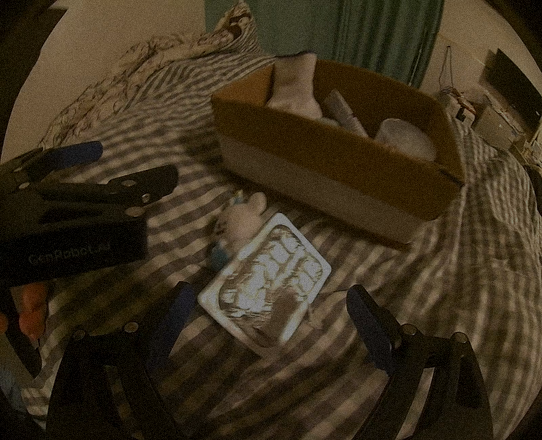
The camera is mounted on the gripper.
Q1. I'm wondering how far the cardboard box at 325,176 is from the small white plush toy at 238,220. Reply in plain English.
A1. They're about 7.6 cm apart.

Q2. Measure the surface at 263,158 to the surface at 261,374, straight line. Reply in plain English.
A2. The distance is about 17.6 cm.

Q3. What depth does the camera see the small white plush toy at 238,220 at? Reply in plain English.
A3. 16.3 cm or so.

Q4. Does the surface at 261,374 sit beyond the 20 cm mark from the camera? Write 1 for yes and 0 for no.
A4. 0

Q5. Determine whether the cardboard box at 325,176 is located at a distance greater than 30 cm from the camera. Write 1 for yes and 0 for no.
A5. 0

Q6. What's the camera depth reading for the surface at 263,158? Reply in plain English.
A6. 17.6 cm, roughly.

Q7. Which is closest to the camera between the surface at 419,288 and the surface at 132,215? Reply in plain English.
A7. The surface at 132,215 is the nearer one.

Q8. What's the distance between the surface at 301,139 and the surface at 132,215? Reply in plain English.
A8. 12.0 cm

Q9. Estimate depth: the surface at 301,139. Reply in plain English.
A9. About 13.9 cm.

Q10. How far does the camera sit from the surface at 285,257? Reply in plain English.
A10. The camera is 15.9 cm from the surface at 285,257.

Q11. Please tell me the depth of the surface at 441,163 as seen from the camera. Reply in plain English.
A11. Looks like 13.6 cm.

